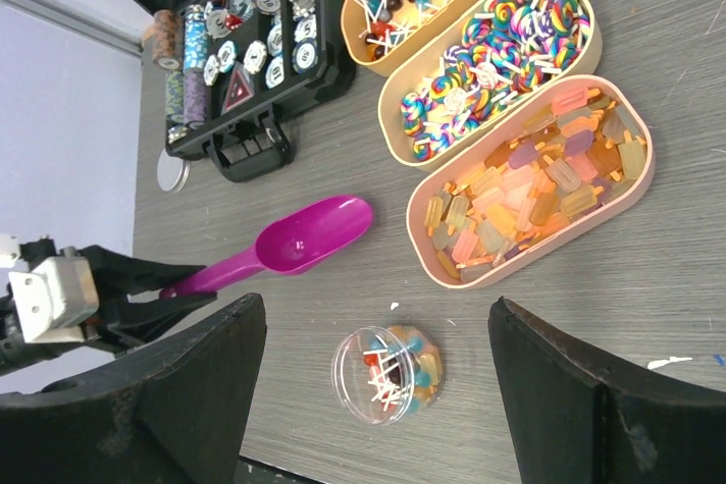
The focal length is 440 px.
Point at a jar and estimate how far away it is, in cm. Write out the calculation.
Location: (385, 376)
Endpoints: (331, 377), (442, 373)
Apparent size = sqrt((442 - 331)^2 + (377 - 373)^2) = 111 px
True size ≈ 10.1 cm
Depth = focal length * true size / apparent size = 440 * 10.1 / 111 = 40.0 cm
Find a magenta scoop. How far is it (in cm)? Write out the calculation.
Location: (316, 231)
Endpoints: (196, 293), (369, 207)
Apparent size = sqrt((369 - 196)^2 + (293 - 207)^2) = 193 px
True size ≈ 19.0 cm
Depth = focal length * true size / apparent size = 440 * 19.0 / 193 = 43.3 cm
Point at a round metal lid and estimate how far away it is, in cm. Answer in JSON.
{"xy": [172, 167], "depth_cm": 71.8}
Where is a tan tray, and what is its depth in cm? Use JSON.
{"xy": [421, 66], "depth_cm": 41.0}
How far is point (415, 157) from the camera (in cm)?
42.4
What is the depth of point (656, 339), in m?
0.304
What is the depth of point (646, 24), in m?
0.324
